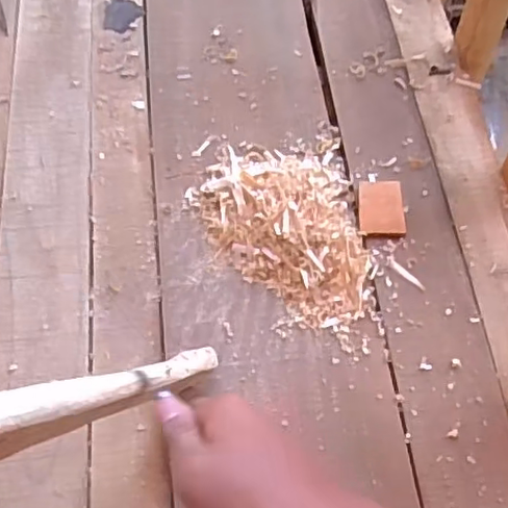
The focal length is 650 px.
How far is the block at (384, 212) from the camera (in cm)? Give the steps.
Opposite edges: (381, 180), (381, 237)
Real span ≈ 5.6 cm
Apparent span = 237 - 180 = 57 px
Depth = focal length × real span / apparent span = 650 × 5.6 / 57 = 63.9 cm
